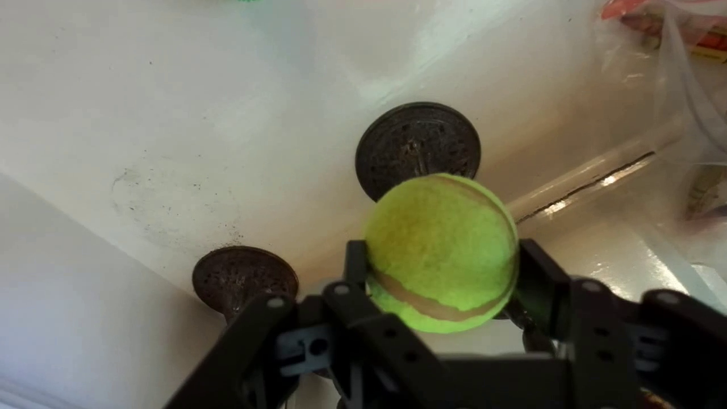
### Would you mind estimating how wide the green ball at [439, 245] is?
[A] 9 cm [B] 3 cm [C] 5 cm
[C] 5 cm

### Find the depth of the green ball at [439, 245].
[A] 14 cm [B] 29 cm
[A] 14 cm

